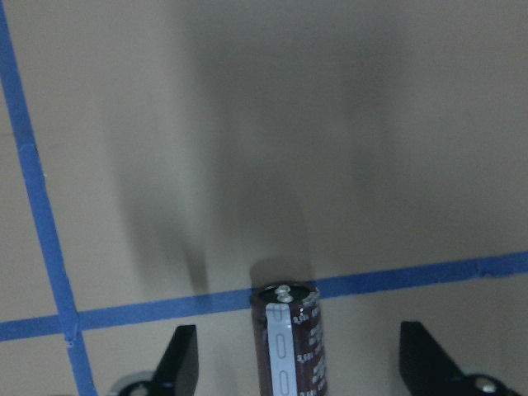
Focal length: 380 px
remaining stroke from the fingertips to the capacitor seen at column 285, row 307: 1 cm
